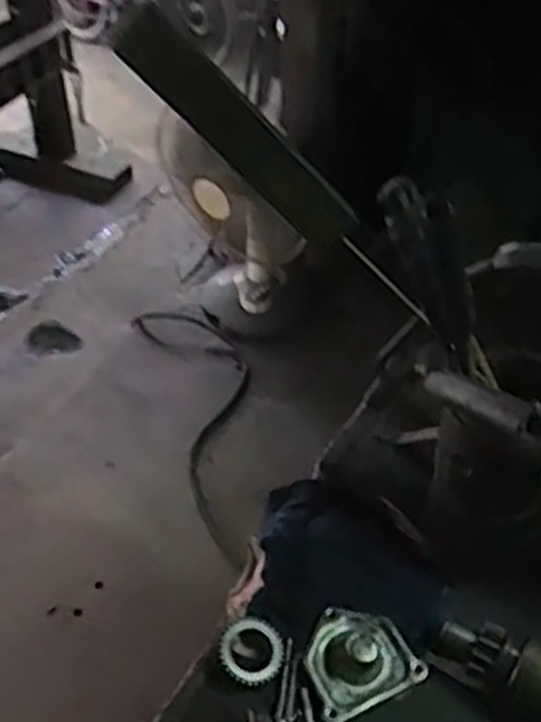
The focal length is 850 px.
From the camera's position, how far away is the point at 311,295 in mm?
2438

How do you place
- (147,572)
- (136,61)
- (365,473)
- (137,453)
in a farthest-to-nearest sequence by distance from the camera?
1. (137,453)
2. (147,572)
3. (365,473)
4. (136,61)

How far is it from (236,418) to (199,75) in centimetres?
156.7

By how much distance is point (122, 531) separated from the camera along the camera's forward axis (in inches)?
69.27

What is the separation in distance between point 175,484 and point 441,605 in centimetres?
125.9

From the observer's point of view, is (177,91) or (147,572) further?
(147,572)

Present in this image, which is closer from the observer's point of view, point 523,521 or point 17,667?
point 523,521

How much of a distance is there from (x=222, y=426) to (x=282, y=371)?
0.321 m

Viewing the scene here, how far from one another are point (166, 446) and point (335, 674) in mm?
1380

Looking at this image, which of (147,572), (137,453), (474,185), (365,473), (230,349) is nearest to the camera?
(365,473)

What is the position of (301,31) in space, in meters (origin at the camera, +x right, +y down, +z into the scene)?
(0.072, -0.752, 2.013)

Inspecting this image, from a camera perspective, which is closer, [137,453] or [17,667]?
[17,667]

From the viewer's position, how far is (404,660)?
592 millimetres

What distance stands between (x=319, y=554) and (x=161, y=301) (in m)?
2.011

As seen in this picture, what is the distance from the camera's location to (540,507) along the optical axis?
0.598 metres

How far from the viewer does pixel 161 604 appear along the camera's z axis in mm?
1643

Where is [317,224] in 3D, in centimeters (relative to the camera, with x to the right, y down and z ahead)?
(2.6, -7.5, 47.5)

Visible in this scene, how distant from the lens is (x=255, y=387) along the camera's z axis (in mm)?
2078

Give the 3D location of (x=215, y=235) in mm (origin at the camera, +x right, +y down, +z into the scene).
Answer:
(-163, -369, 2555)

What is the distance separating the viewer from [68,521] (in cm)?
177.3

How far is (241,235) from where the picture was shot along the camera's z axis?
2.329 metres

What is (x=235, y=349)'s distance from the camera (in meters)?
2.207

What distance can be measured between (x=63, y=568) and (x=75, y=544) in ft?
0.230
